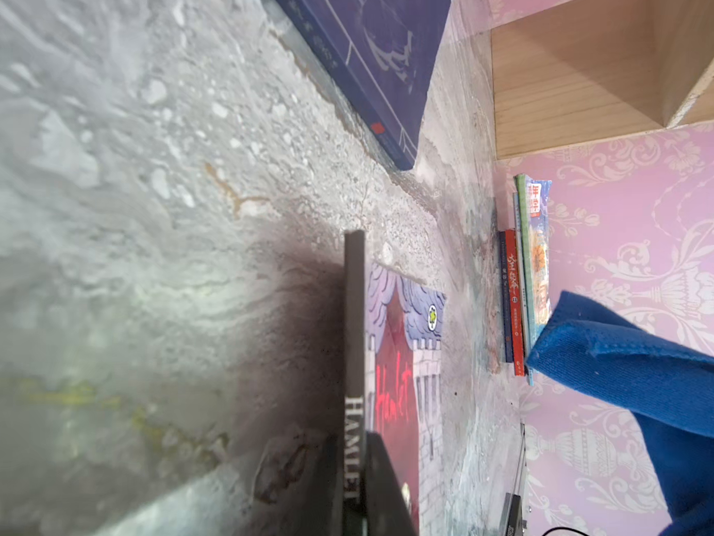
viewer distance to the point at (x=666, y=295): 0.606 metres.
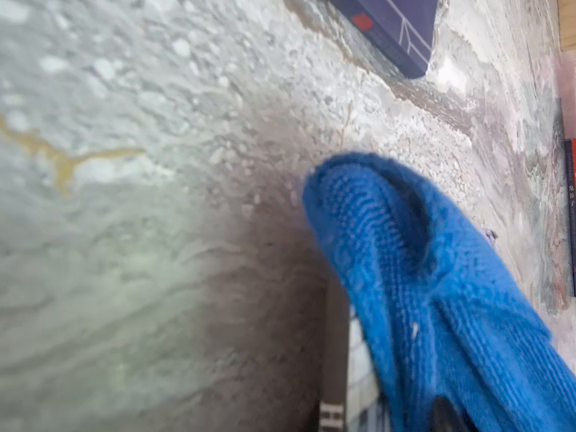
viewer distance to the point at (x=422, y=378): 0.077 metres.
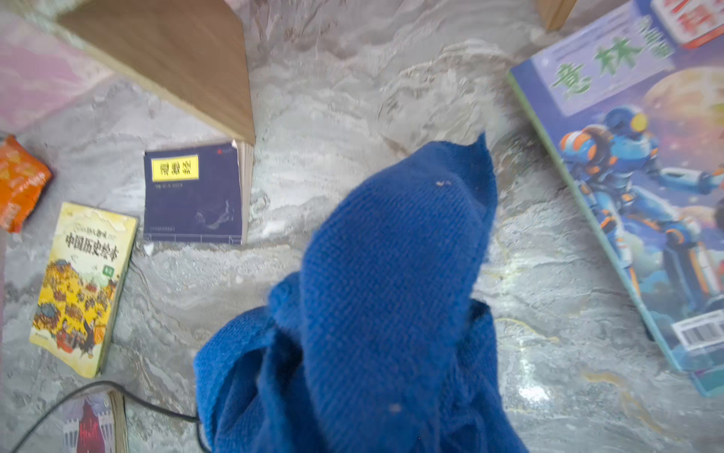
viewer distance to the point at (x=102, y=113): 0.486 metres.
